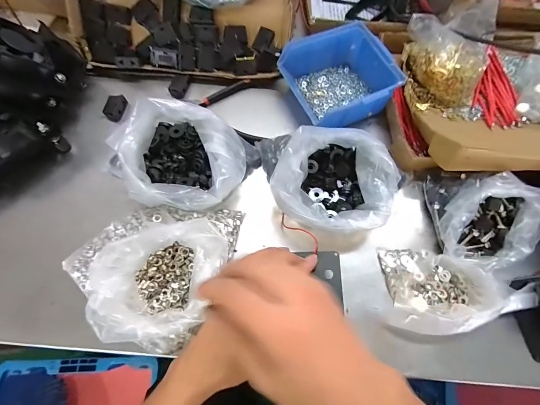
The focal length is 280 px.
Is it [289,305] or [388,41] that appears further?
[388,41]

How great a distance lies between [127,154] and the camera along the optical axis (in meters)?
0.307

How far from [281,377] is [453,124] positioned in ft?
1.354

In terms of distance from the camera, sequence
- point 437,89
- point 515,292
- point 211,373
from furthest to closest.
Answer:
point 437,89 > point 515,292 > point 211,373

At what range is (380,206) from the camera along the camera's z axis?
32.7 cm

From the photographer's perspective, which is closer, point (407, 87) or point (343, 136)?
point (343, 136)

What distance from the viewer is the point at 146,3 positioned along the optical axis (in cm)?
40.6

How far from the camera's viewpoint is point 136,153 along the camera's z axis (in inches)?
12.59

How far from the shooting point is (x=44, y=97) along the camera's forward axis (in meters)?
0.365

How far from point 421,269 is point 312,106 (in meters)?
0.265

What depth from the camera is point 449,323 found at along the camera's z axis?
285 mm

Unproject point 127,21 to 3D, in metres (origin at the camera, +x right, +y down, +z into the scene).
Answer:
(-0.213, -0.272, 0.418)

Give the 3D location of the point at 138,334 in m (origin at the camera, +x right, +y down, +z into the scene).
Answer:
(-0.124, 0.124, 0.263)

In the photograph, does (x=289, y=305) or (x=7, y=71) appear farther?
(x=7, y=71)

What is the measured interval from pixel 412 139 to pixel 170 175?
0.331m

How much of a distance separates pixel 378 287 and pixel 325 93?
0.290 meters

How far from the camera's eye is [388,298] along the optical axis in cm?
32.9

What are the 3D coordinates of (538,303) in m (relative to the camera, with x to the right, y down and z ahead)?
(0.290, 0.109, 0.303)

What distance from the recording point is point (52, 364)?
2.367ft

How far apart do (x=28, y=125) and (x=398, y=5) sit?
1.895 ft

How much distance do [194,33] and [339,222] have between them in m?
0.346

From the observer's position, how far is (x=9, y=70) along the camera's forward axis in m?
0.327

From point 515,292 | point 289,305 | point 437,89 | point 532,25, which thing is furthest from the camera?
point 532,25
